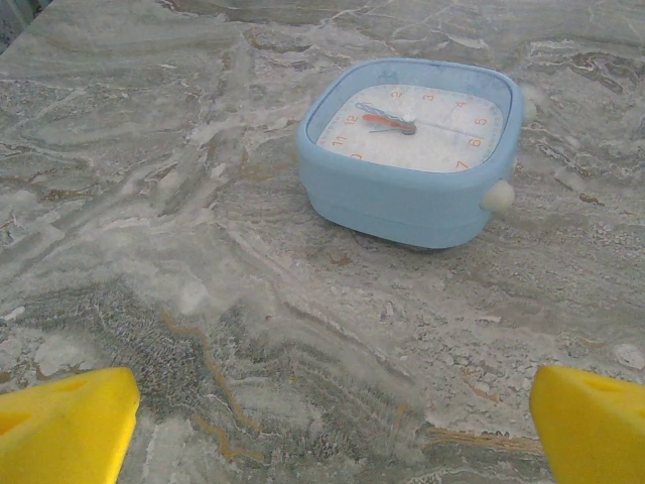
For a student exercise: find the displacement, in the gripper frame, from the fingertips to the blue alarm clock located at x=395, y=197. 2.4 centimeters to the right / 2.2 centimeters up / 7.5 centimeters forward.
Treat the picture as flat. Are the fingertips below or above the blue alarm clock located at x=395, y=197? Below.
